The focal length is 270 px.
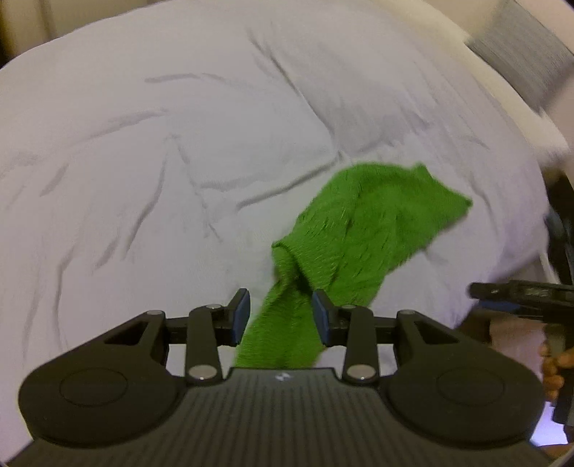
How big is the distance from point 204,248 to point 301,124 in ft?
1.075

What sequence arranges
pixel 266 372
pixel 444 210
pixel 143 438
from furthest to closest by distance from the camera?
pixel 444 210 > pixel 266 372 > pixel 143 438

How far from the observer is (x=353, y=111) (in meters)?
0.565

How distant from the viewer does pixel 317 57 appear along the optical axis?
1.987ft

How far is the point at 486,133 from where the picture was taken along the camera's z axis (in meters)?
0.649

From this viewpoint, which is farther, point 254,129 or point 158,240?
point 254,129

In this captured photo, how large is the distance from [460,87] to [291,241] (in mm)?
839

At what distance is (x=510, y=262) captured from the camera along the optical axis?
1.846 feet

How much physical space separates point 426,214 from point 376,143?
7.85 inches

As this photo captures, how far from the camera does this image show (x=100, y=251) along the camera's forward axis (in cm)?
35.2

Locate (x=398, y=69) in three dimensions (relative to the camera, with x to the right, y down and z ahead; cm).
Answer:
(32.2, -46.8, 62.4)

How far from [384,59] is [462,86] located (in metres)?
0.336

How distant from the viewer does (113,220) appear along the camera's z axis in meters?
0.378

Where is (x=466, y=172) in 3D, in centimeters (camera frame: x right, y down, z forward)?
(46.7, -15.8, 57.9)

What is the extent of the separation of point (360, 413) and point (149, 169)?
1.594 feet

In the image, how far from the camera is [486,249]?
1.654 feet

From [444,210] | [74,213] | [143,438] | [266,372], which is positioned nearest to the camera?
[143,438]

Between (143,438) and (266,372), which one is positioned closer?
(143,438)

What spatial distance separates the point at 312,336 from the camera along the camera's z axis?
1.143 ft

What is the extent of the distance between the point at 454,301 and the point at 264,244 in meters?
0.367

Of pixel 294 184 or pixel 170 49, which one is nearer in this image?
pixel 294 184

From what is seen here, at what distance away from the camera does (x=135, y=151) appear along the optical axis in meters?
0.435

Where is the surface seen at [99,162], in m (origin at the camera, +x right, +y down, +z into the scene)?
(-0.352, -0.132, 0.406)
